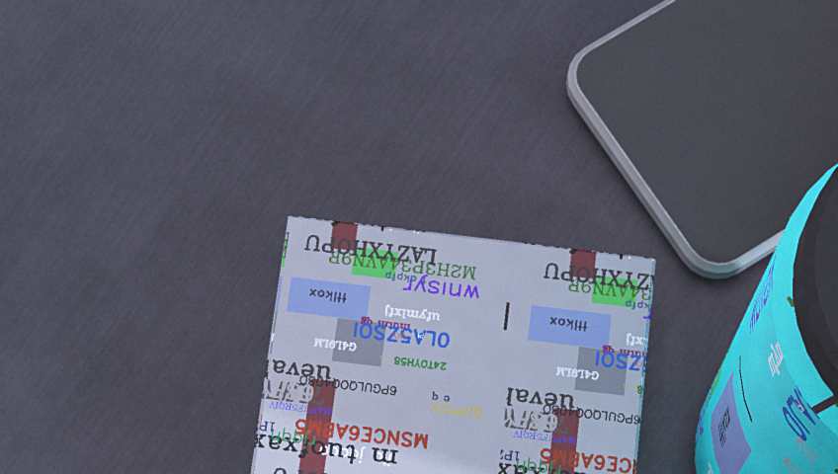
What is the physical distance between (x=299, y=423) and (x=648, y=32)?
0.450 ft

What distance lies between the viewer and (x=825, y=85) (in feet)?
1.995

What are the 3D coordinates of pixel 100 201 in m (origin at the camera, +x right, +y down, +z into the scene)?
(-0.079, -0.009, 0.605)

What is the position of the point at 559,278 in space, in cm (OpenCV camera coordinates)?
(3.3, 1.0, 57.2)

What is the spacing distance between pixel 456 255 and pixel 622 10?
91 millimetres

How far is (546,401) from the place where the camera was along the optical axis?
0.562 m

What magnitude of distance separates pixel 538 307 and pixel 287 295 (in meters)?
0.059

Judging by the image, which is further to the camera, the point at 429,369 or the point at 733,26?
the point at 733,26

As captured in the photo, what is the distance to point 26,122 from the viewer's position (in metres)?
0.612

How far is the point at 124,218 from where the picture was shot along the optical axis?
60.4 centimetres

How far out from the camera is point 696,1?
61.5 centimetres

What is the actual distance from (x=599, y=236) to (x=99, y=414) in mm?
130

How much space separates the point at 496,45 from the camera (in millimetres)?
620

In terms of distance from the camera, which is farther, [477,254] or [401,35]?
[401,35]

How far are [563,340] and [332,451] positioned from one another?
60 mm

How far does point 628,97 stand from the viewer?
60.7cm

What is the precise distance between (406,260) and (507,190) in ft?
0.150

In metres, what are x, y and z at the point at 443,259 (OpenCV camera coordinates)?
(0.006, 0.005, 0.573)

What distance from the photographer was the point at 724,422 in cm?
52.9

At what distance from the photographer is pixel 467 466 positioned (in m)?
0.557
